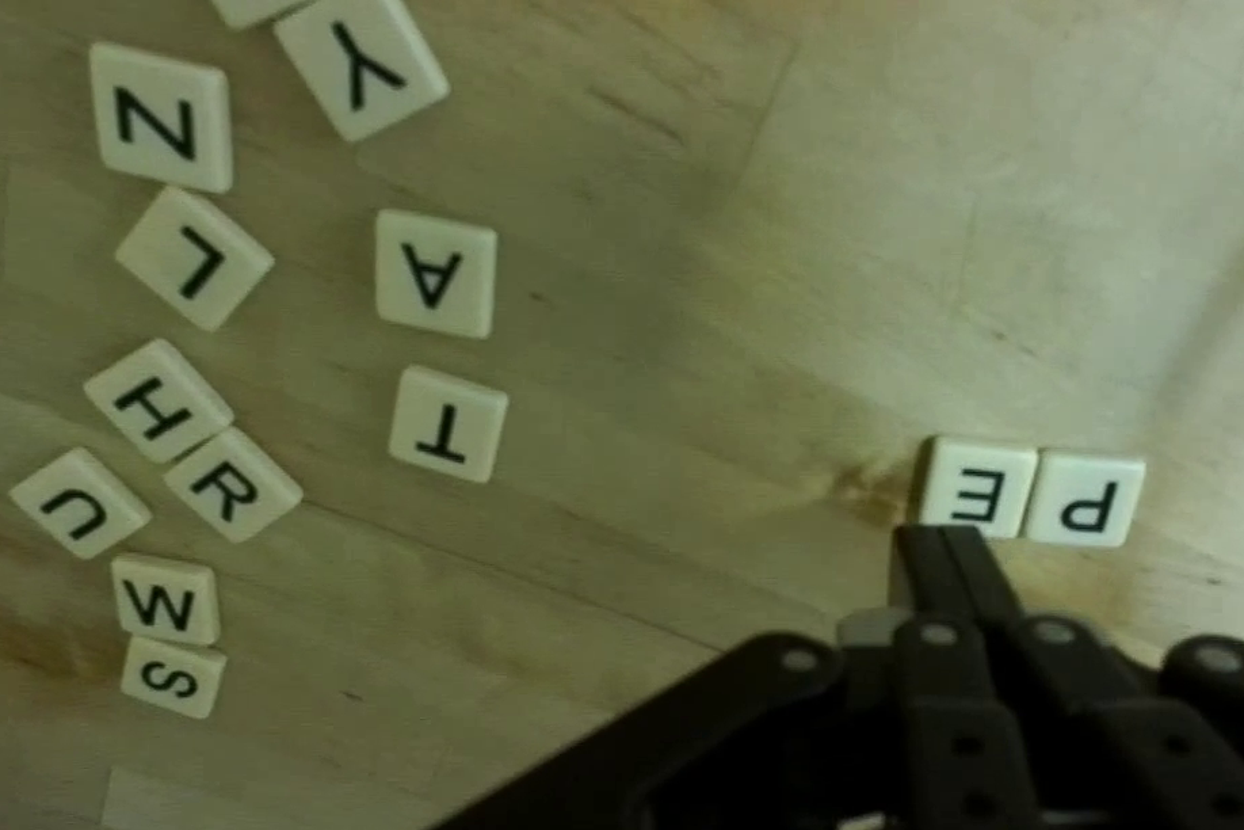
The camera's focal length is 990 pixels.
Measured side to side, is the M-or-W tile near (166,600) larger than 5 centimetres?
no
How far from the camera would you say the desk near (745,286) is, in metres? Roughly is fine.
0.17 metres
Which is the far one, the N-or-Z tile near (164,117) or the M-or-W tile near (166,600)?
the M-or-W tile
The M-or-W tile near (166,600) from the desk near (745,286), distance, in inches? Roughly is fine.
5 inches
